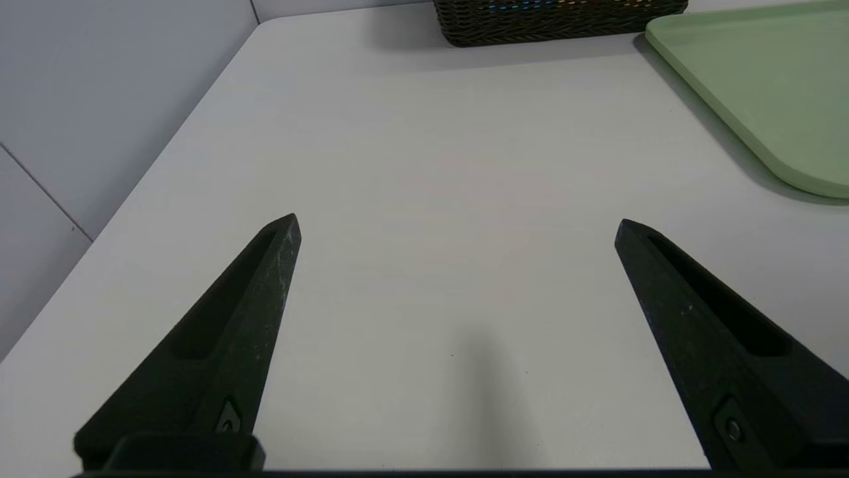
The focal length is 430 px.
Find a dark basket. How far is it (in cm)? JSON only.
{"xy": [556, 27], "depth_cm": 41.6}
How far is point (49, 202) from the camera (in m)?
0.262
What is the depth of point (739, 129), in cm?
27.8
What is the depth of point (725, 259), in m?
0.215
